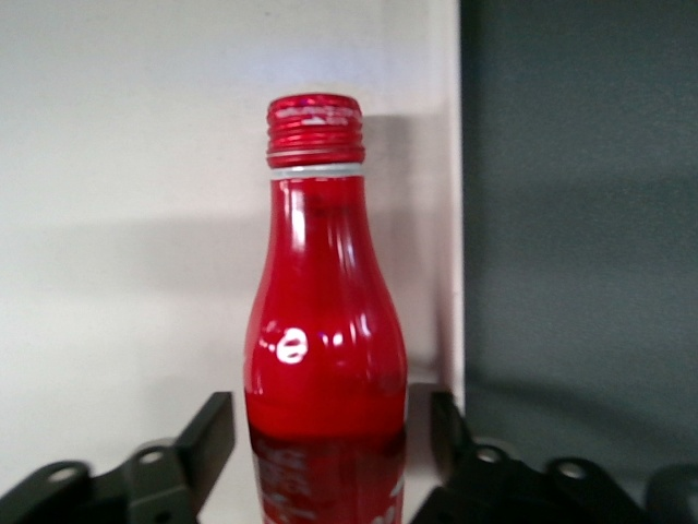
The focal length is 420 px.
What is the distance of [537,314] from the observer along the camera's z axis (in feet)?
0.49

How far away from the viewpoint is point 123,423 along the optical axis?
0.643ft

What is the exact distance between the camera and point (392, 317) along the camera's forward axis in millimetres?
134

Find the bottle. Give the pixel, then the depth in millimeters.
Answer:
(325, 329), 122 millimeters

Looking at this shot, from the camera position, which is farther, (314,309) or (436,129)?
(436,129)

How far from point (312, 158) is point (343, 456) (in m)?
0.09

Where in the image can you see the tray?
(132, 164)

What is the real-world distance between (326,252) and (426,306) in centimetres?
5.2

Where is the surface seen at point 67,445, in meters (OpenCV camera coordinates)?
(-0.142, 0.091, 0.206)

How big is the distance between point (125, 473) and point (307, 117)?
101 millimetres

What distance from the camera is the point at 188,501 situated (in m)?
0.08

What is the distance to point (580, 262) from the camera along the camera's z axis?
144 mm

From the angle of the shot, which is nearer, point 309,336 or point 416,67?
point 309,336

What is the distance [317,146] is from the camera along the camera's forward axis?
12.0cm

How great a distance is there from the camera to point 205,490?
117 millimetres

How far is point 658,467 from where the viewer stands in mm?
152

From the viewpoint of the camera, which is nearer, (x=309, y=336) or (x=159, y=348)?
(x=309, y=336)

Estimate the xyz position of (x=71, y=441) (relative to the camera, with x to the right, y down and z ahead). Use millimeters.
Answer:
(-139, 88, 205)

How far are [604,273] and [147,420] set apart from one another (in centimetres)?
20.0
